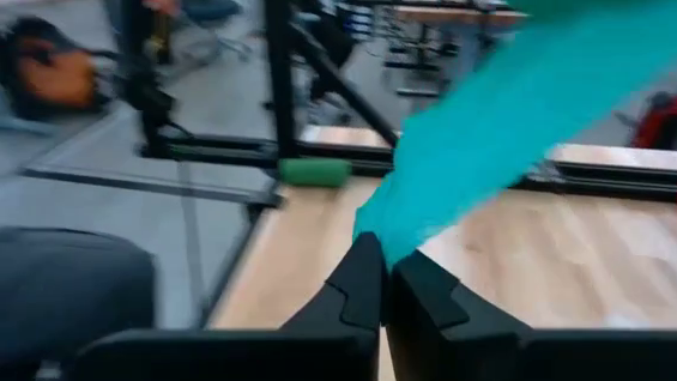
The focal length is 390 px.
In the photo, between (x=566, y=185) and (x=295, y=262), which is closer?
(x=295, y=262)

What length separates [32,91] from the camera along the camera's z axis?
267.0 centimetres

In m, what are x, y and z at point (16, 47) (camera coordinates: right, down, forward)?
(-2.129, -0.945, 2.530)

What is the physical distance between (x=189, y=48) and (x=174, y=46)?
0.507 feet

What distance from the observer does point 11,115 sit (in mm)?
2694

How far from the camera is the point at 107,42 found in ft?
11.051

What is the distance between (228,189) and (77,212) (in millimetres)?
726

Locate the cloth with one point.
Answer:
(535, 108)

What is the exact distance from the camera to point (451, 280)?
0.075 metres

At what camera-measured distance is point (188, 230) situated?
69.35 inches

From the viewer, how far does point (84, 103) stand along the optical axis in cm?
280.9

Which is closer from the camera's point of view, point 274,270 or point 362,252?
point 362,252

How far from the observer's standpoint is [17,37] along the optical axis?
2518mm

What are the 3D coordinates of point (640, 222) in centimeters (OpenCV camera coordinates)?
(43.7, 4.6, 55.0)

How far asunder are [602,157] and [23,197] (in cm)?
248.2

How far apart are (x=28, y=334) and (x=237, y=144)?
420 millimetres

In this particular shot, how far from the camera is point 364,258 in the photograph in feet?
0.285

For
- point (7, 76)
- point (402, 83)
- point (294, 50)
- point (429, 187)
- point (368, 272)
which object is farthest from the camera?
point (402, 83)
